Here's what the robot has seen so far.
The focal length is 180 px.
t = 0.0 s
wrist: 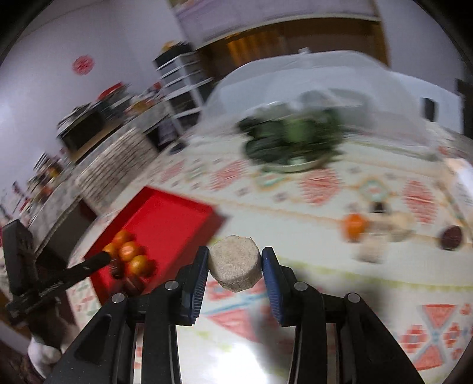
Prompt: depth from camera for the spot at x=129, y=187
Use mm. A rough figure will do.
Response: 510 mm.

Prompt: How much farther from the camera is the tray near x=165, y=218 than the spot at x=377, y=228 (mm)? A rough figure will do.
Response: 160 mm.

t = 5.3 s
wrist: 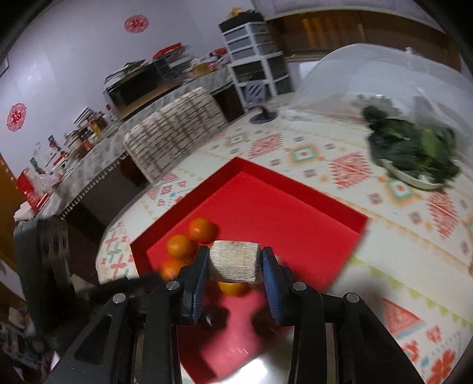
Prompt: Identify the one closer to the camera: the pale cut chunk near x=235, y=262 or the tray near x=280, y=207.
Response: The pale cut chunk.

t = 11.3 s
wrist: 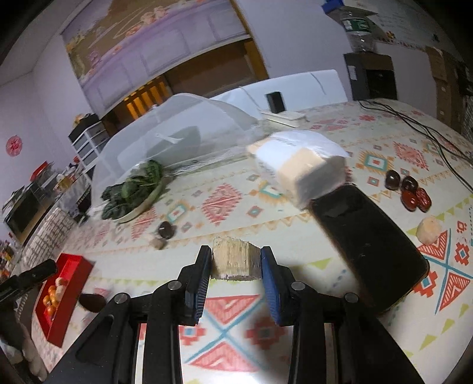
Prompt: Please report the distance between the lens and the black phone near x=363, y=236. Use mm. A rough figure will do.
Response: 146 mm.

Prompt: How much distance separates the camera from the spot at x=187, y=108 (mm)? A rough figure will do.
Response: 426 mm.

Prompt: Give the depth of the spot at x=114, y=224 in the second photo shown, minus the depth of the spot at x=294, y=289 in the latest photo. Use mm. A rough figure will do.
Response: 305 mm.

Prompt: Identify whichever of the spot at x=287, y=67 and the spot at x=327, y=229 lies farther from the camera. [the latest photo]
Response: The spot at x=287, y=67.

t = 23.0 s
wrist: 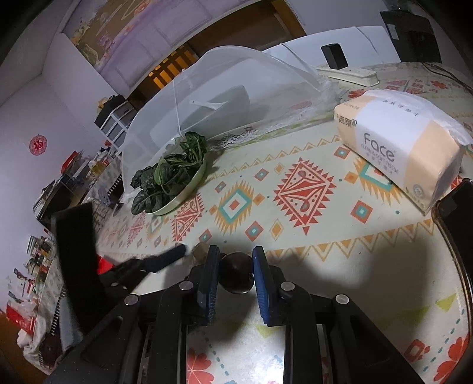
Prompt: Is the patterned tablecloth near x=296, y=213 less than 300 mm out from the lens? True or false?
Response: True.

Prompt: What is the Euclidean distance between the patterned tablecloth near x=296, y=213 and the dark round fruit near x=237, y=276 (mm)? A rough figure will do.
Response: 100 mm.

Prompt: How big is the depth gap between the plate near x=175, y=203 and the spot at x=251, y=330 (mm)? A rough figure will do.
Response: 185 mm.

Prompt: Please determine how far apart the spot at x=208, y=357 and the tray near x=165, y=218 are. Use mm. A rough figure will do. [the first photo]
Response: 250 mm.

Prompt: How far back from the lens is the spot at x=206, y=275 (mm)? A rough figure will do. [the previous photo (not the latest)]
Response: 96 mm.

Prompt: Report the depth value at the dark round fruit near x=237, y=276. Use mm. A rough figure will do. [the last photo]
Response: 106 mm.

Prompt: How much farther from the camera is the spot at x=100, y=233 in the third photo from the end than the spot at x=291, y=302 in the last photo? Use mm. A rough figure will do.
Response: 1238 mm.

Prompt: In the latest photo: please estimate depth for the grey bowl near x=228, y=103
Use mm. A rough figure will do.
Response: 312 mm.

